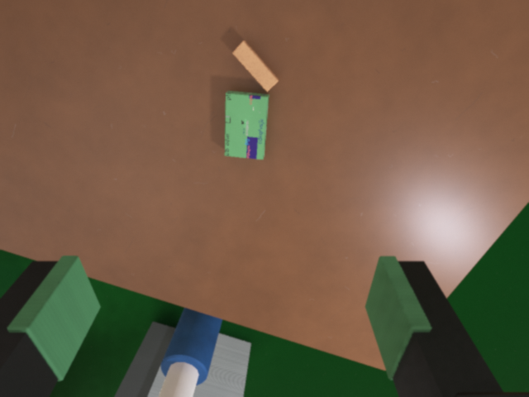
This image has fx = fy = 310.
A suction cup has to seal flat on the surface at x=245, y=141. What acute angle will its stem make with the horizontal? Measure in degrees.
Roughly 90 degrees.

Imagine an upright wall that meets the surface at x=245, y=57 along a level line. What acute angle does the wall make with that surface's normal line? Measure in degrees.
Roughly 0 degrees.

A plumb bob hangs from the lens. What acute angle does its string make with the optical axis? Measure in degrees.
Roughly 27 degrees.

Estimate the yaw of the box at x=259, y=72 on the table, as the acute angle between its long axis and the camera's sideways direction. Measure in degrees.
Roughly 46 degrees.

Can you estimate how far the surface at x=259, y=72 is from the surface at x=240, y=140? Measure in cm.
Roughly 8 cm.

